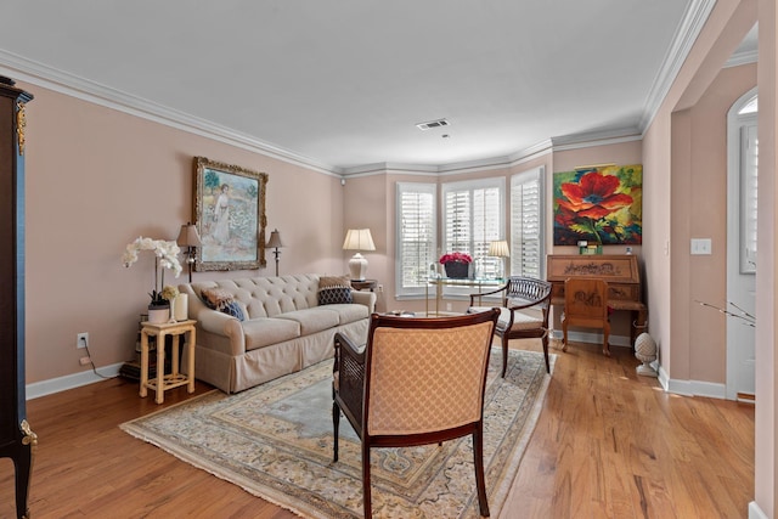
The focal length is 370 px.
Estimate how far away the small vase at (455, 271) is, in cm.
532.8
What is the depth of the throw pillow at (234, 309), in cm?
358.1
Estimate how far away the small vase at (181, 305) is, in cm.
318.6
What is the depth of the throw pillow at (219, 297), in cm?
355.5
